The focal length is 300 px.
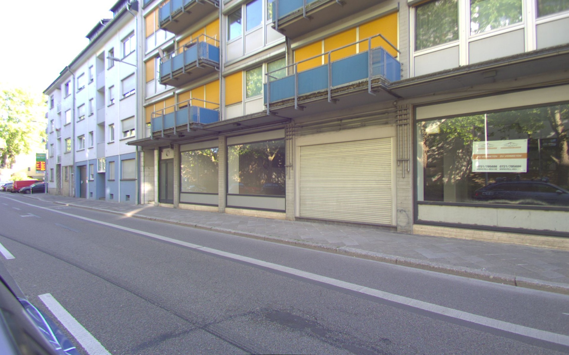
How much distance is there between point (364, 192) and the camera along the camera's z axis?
878cm

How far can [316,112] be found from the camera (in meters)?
9.55

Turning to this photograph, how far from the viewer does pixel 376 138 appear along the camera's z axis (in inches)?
336

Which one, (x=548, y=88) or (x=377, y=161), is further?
(x=377, y=161)

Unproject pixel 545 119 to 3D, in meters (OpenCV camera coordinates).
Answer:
(6.94, -1.45, 7.73)

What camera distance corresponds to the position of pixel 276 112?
31.3 ft

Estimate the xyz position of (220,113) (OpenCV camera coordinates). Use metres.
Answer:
(-2.66, -2.73, 13.18)

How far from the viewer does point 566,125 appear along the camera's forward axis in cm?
850

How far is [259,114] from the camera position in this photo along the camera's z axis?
1024 cm

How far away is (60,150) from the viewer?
3432 centimetres

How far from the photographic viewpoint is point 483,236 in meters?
6.76

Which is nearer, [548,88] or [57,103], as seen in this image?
[548,88]

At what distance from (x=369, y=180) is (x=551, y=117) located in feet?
15.4

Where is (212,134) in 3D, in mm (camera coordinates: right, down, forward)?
(-3128, -1888, 13629)

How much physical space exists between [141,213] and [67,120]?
23.8 meters

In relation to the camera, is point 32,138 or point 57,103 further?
point 32,138

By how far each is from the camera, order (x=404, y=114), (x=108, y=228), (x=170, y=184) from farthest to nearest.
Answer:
(x=170, y=184)
(x=108, y=228)
(x=404, y=114)

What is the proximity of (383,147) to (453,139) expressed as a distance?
525 cm

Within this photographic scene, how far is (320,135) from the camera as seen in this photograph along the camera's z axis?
32.1ft

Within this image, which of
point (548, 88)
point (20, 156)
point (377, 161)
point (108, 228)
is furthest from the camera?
point (20, 156)

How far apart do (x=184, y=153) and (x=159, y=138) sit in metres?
1.54

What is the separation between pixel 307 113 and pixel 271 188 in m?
12.0

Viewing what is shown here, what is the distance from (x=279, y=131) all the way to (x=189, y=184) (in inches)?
295
